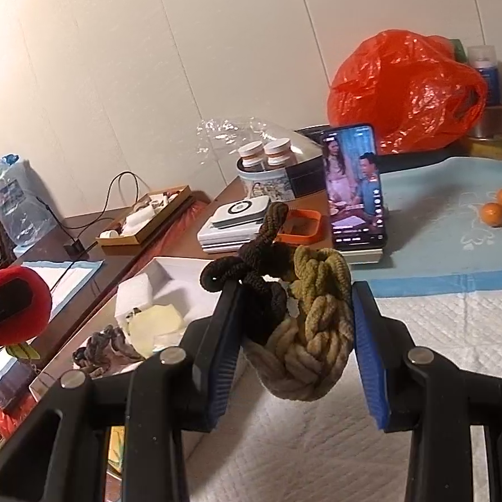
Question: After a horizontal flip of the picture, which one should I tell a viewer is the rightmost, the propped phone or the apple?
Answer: the apple

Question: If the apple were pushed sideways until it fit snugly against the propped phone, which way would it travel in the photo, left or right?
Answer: right

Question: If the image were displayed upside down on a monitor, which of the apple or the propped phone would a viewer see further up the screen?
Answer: the apple

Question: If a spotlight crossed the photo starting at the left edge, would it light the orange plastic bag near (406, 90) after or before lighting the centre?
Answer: after

